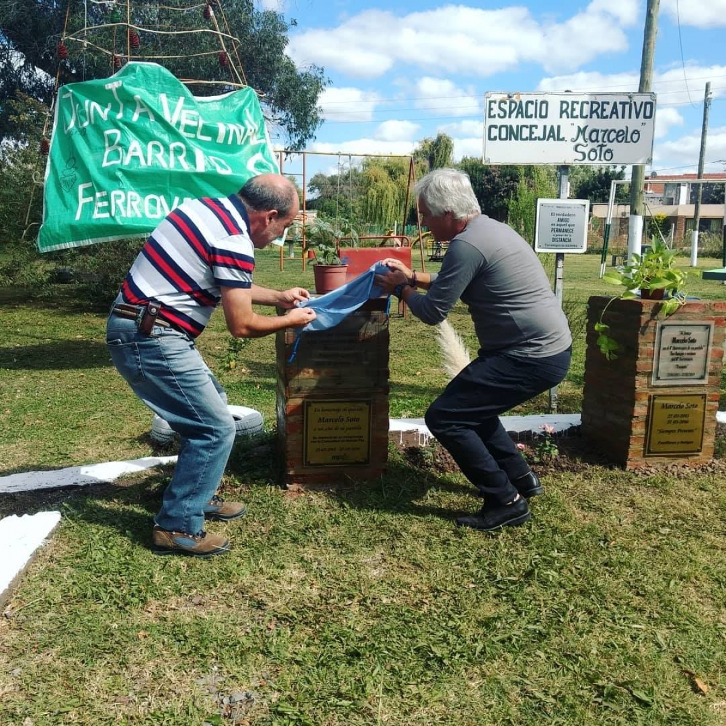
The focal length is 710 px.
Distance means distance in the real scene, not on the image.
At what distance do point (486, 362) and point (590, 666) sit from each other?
158 centimetres

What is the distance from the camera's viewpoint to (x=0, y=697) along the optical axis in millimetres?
2475

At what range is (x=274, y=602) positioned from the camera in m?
3.12

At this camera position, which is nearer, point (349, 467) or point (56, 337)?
point (349, 467)

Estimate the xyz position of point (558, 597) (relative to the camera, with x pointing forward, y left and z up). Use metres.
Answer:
(3.15, -0.87, -1.05)

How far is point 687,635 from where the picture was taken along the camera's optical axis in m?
2.87

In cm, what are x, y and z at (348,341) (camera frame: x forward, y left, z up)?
(416, 9, 13)

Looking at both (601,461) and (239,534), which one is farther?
(601,461)

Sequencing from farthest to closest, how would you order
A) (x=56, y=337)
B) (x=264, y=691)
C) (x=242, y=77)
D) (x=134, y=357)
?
(x=56, y=337)
(x=242, y=77)
(x=134, y=357)
(x=264, y=691)

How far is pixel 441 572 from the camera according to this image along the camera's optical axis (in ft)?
11.0

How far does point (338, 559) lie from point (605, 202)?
55299 millimetres

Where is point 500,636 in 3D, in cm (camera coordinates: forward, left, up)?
(287, -56, -111)

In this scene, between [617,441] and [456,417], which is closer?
[456,417]

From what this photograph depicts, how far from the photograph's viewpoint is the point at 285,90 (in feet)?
69.1

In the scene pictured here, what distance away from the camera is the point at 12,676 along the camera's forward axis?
2582 millimetres

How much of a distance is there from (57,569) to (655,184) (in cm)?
7828

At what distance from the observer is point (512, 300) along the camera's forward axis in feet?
12.0

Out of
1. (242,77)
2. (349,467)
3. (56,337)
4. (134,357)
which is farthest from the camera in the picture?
(56,337)

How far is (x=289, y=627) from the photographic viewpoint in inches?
116

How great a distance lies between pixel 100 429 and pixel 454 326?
663 centimetres

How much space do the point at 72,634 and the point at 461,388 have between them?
2.15 m

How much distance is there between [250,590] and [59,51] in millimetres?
5997

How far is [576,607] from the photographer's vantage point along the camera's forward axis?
307 centimetres
